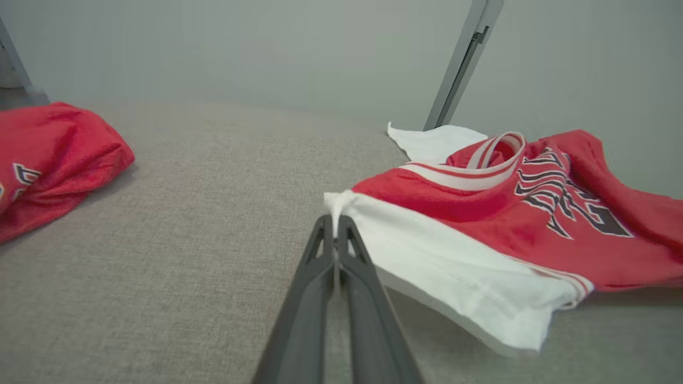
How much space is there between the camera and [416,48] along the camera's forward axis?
0.568m

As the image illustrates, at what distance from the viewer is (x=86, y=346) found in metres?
0.117

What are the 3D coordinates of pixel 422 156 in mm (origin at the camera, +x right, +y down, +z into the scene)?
(94, -55, 305)

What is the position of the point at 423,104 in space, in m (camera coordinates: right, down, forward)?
(0.206, -0.250, 0.654)

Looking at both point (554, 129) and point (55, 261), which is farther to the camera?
point (554, 129)

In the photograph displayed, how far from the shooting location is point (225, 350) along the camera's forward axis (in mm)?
126

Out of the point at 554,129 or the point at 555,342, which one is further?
the point at 554,129

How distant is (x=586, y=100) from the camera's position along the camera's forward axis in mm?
649

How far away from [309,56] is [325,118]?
290mm

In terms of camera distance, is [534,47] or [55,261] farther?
[534,47]

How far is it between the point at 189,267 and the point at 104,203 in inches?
3.57

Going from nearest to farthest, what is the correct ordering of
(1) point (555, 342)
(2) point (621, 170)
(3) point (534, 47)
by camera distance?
(1) point (555, 342), (3) point (534, 47), (2) point (621, 170)

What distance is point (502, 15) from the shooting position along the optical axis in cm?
53.6

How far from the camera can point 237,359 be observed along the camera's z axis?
0.125 meters

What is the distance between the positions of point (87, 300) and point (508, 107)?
0.836 meters

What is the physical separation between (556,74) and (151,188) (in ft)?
2.763

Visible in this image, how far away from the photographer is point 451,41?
56.2 centimetres

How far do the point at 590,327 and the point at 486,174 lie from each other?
12.6 cm

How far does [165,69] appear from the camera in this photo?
57.1 cm

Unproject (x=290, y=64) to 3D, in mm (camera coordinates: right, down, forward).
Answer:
(-115, -312, 577)

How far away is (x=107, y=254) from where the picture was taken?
0.497 ft

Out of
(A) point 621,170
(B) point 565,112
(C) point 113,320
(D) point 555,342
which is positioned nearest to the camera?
(C) point 113,320

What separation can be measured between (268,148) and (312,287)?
0.731 ft
